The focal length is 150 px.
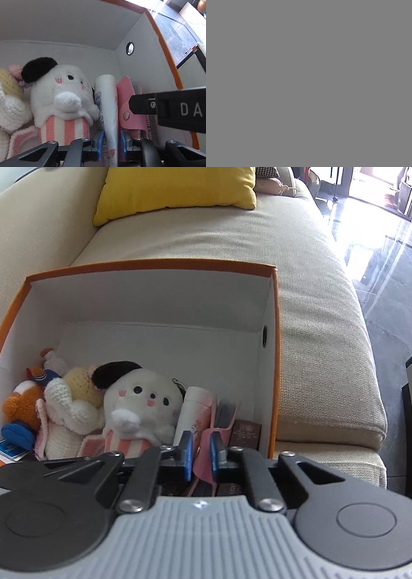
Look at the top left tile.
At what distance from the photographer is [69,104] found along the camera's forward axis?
5.12 inches

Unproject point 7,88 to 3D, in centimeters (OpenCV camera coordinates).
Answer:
(-9.2, 0.2, 12.6)

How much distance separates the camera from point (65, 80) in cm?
14.4

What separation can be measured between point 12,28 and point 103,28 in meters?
0.156

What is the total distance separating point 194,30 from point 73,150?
2.453 m

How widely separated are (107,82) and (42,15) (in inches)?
5.98

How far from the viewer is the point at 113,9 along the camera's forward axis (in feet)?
0.731

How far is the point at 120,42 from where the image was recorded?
0.272 m

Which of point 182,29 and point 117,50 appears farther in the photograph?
point 182,29

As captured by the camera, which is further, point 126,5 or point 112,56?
point 112,56

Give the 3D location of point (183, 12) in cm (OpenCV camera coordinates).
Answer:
(128.3, -121.1, 208.8)

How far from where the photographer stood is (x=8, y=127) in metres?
0.127

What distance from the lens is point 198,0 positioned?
184.7 cm

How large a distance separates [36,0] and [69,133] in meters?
0.186

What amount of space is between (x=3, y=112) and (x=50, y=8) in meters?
0.162

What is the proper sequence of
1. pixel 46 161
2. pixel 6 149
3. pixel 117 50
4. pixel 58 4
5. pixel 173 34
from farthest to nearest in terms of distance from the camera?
pixel 173 34, pixel 117 50, pixel 58 4, pixel 6 149, pixel 46 161

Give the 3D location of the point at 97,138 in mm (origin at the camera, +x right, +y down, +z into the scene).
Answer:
(-4, 41, 111)

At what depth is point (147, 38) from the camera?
0.671 ft

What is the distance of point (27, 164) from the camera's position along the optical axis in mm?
63

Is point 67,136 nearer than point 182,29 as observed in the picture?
Yes

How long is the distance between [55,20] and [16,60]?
0.086 metres

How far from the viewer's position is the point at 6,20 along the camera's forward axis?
7.64 inches

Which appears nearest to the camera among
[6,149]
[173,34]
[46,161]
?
[46,161]
